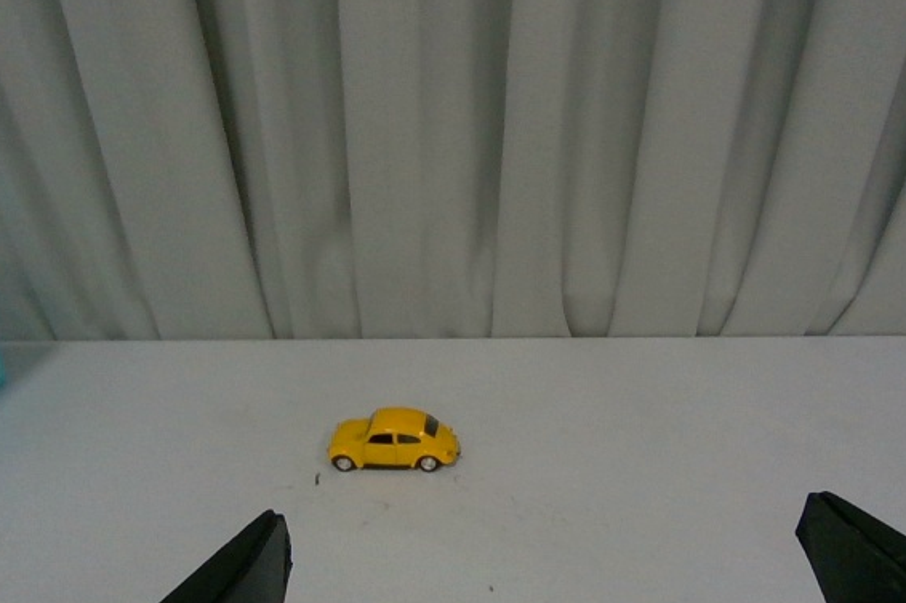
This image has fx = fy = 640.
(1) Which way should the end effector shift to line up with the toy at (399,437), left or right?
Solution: left
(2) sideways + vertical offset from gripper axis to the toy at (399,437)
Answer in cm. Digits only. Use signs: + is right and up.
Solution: [-6.0, -21.6]
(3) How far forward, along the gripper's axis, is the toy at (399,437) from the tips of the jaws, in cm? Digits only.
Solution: 31.9
